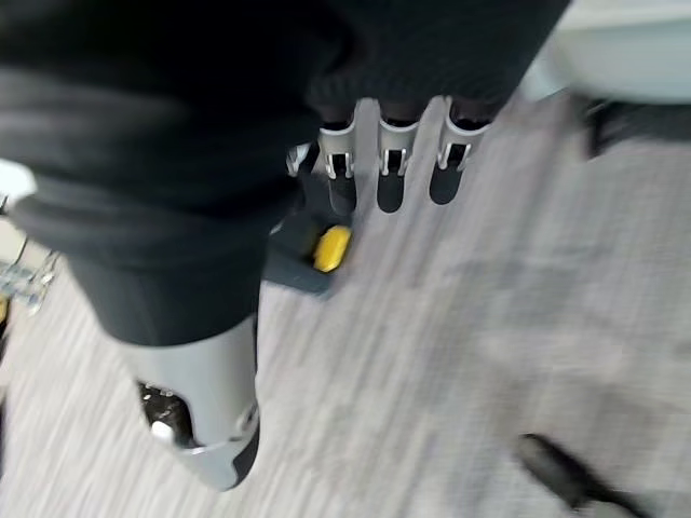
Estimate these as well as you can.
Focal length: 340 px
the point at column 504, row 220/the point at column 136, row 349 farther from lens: the point at column 504, row 220
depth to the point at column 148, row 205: 2.7 inches
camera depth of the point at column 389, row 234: 34.4 inches
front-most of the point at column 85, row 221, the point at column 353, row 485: the point at column 85, row 221
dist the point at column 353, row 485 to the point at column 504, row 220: 26.0 inches
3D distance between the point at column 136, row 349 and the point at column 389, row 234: 32.1 inches
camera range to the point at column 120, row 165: 2.4 inches
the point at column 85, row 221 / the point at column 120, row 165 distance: 0.7 inches
